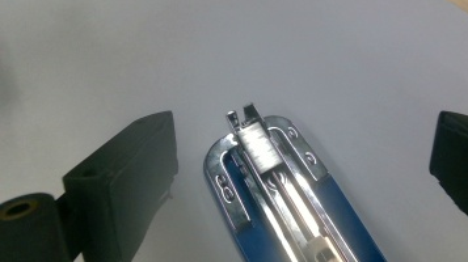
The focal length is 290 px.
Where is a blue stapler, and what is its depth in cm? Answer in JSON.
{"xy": [292, 219], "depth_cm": 11.7}
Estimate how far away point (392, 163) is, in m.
0.159
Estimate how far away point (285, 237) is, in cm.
11.7
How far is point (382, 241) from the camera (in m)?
0.137
